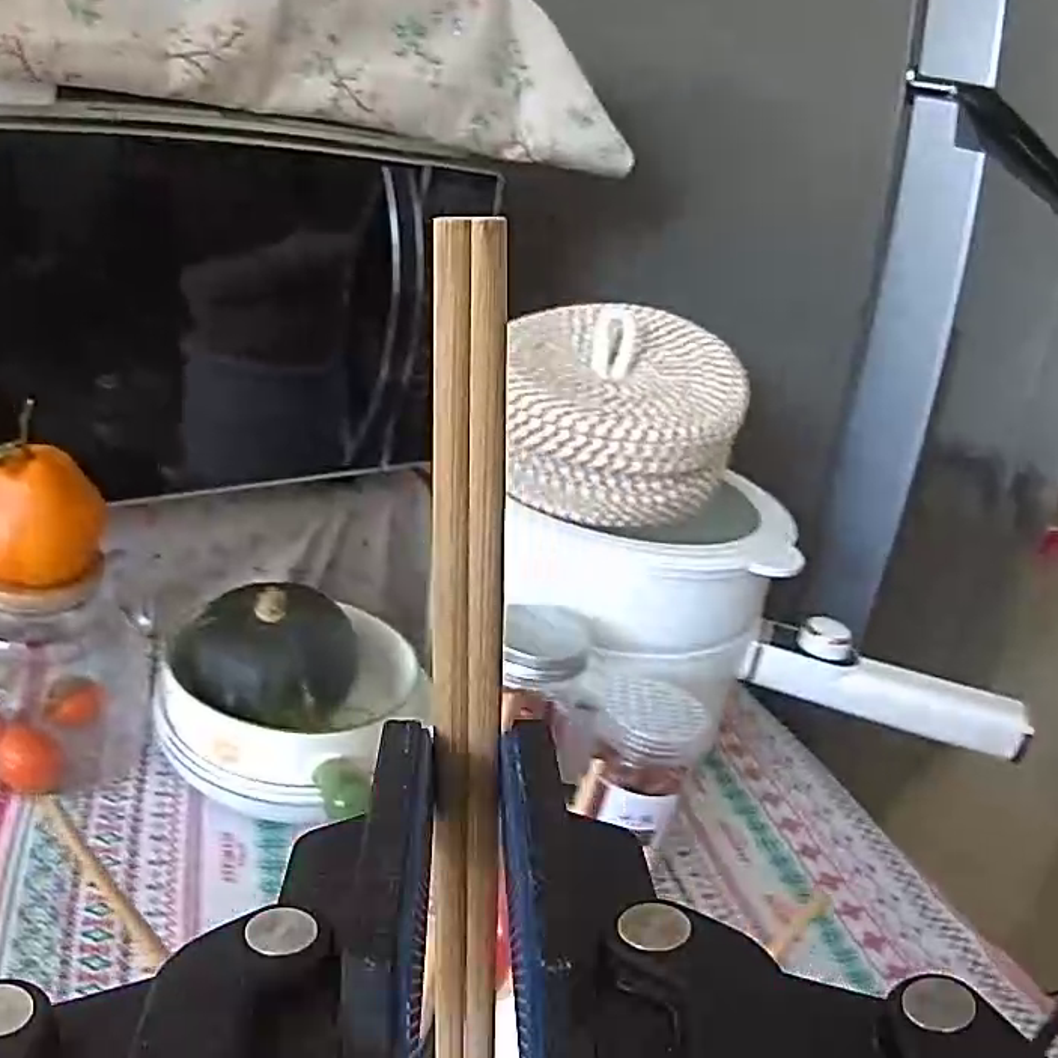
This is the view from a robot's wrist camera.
Q: A person stands in front of the camera, facing it. Which of their hands, right or left, is nearer to the green squash seen at <267, 655>?
A: right
Q: To group a napkin with the microwave seen at <199, 288>, which side of the photo, left or right, should it be placed on?
A: left
